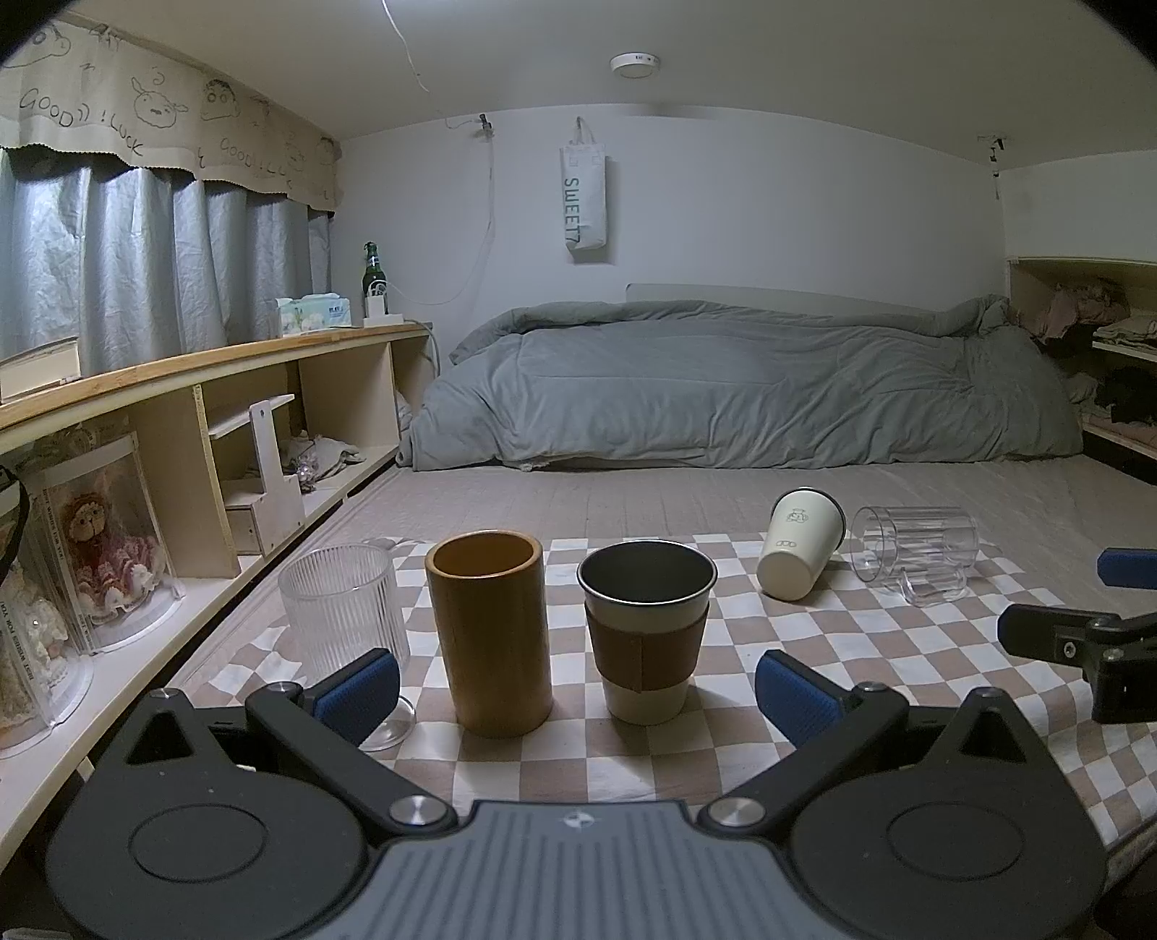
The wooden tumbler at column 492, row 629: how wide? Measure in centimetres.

approx. 6.6 cm

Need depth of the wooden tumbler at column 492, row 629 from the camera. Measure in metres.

approx. 0.301 m

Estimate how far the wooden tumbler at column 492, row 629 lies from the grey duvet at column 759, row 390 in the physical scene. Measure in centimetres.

approx. 103.5 cm

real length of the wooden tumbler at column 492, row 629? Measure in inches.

approx. 5.3 in

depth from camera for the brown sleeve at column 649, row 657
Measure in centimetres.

approx. 30.8 cm

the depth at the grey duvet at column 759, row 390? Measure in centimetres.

approx. 115.1 cm

